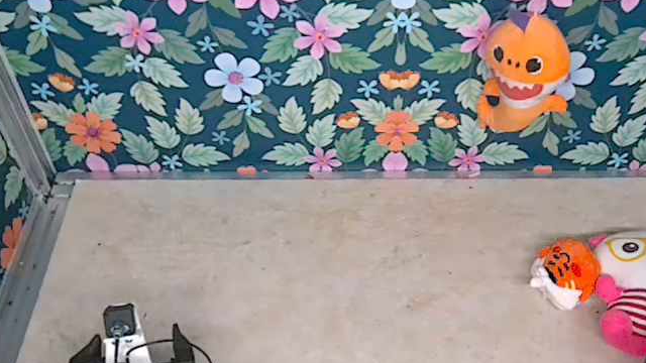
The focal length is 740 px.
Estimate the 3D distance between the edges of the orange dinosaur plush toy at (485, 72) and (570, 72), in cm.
11.4
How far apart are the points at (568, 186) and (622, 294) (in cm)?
26.9
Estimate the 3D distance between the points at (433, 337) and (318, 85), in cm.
42.2
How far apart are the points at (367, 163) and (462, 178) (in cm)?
16.2
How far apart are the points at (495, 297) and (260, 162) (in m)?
0.456
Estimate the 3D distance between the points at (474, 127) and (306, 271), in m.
0.363
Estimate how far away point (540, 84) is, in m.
1.001
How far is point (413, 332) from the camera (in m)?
1.045
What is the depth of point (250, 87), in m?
1.136
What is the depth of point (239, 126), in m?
1.194
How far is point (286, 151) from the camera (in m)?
1.233
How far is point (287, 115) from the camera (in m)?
1.177
